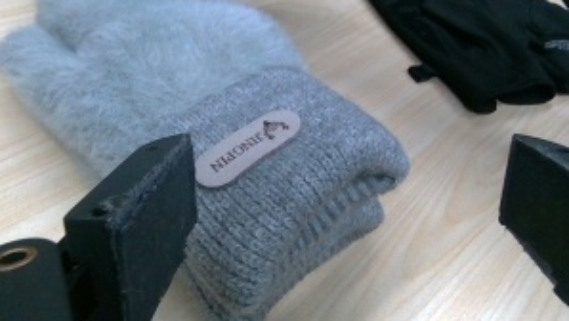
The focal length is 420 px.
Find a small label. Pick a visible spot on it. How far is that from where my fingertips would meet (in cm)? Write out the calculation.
Where the fingertips would meet: at (348, 159), depth ≈ 11.4 cm
Small label: at (243, 149), depth ≈ 13.7 cm
Forward = object depth - fingertip depth = 13.7 - 11.4 = 2.3 cm
Right of the fingertips ≈ -3.3 cm
Down from the fingertips ≈ -0.1 cm
Straight-line distance = sqrt(forward^2 + right^2 + down^2) = sqrt(2.3^2 + (-3.3)^2 + (-0.1)^2) = 4.0 cm
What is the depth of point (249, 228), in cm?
13.0
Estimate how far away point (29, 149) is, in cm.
18.5
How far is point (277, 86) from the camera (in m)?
0.16
